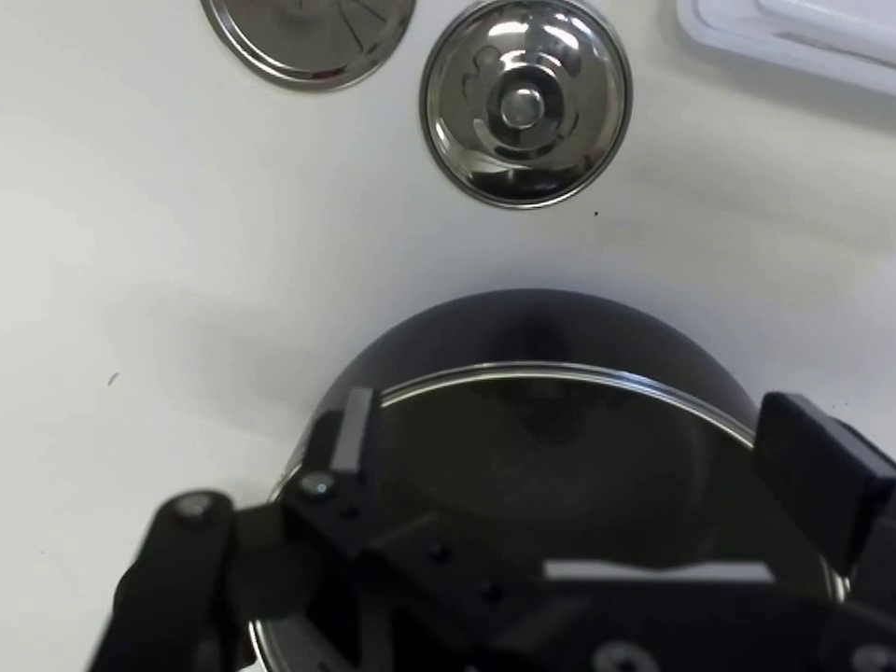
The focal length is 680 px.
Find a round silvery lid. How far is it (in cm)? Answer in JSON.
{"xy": [525, 90], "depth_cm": 30.2}
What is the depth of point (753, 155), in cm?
30.7
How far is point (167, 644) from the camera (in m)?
0.082
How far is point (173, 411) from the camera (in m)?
0.412
